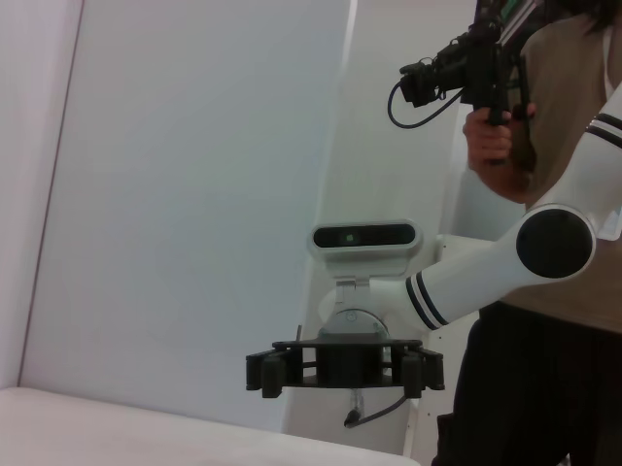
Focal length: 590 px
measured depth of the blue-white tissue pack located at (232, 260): Not visible.
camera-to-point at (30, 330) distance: 864 mm.
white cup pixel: No white cup in this image.
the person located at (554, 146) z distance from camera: 972 mm.
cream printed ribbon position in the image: Can't see any cream printed ribbon.
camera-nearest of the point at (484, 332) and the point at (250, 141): The point at (250, 141).
